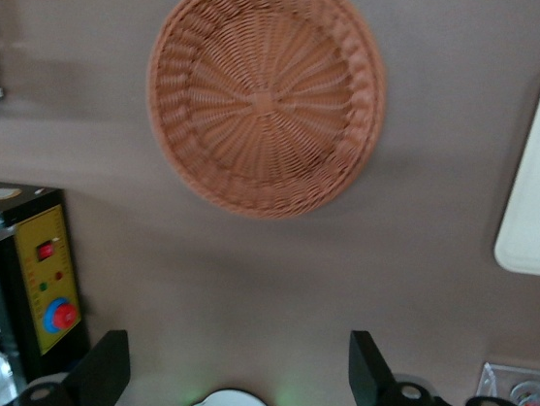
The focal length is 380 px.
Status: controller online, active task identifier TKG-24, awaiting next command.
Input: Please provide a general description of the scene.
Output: A round, woven wicker item lies near the top of the view on a plain surface. A black device with a yellow panel and a red and blue button is at the left, and part of a white object with a rounded corner is visible at the right. Dark gripper parts appear along the bottom edge.
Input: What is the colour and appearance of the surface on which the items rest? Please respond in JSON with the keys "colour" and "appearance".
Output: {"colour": "greyish beige", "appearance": "plain and smooth"}
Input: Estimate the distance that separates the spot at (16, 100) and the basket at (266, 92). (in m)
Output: 0.398 metres.
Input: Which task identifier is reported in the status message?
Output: The reported task identifier is TKG-24.
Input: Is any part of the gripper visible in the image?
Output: Yes, dark parts of the gripper are visible along the bottom edge.
